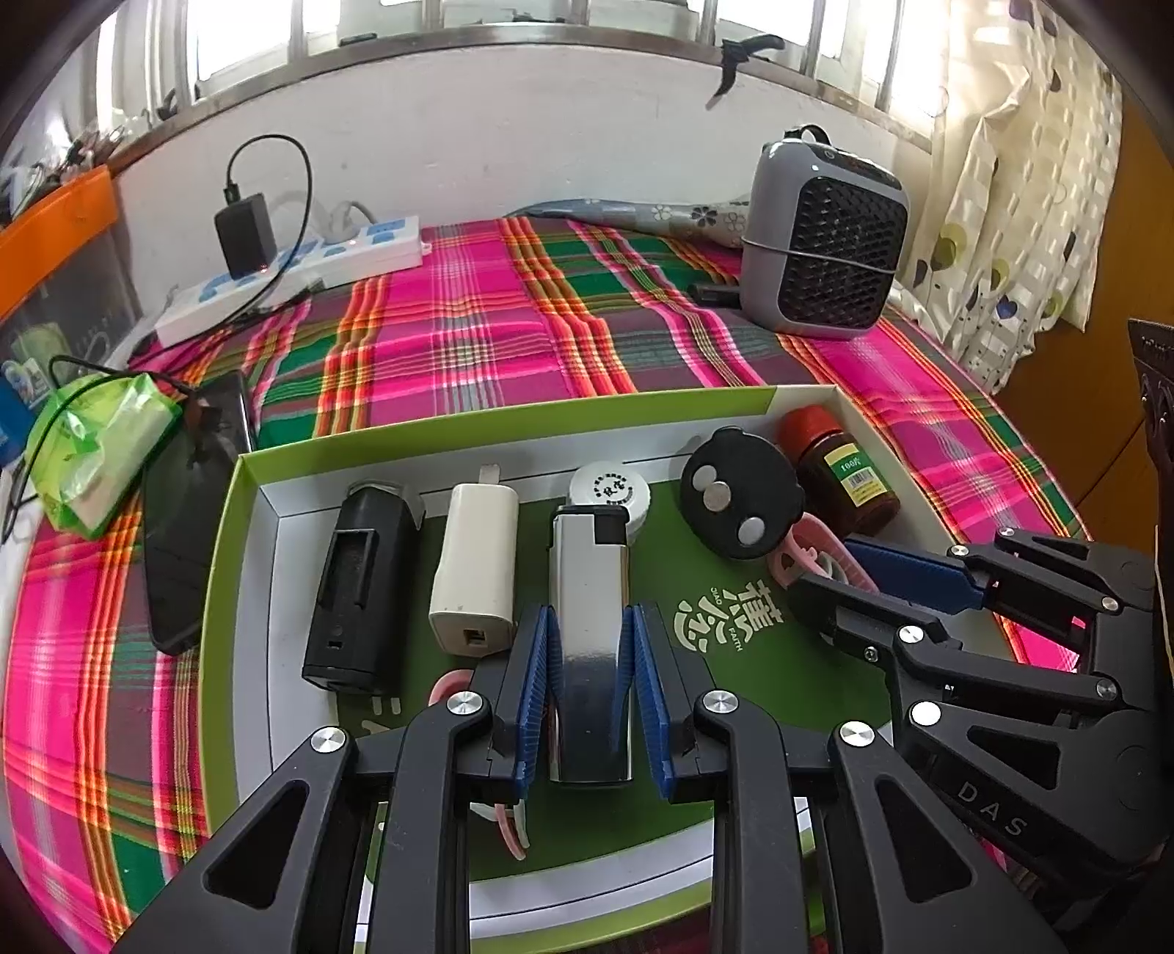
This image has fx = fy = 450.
**Question:** Which arrow key, right or left, moves a cursor on this image from the silver lighter toward the black charger?
A. left
B. right
**Answer:** A.

**Question:** If the black charger drifted to the right in the image, would it gain clearance from the grey heater?
A. no
B. yes
**Answer:** A.

**Question:** Rotate this picture by 180°. Which side is the grey heater on relative to the white cap @ column 608, row 487, left or right?
A. right
B. left
**Answer:** B.

**Question:** Should a planner that only sees the left half of the picture be able to grasp the red-capped brown bottle @ column 843, row 470?
A. no
B. yes
**Answer:** A.

**Question:** In standard image coordinates, where y grows downward, which of the black disc or the power strip has the smaller y value?
A. the black disc
B. the power strip
**Answer:** B.

**Question:** From the viewpoint of someone looking back toward the camera, is the power strip left of the red-capped brown bottle @ column 843, row 470?
A. no
B. yes
**Answer:** A.

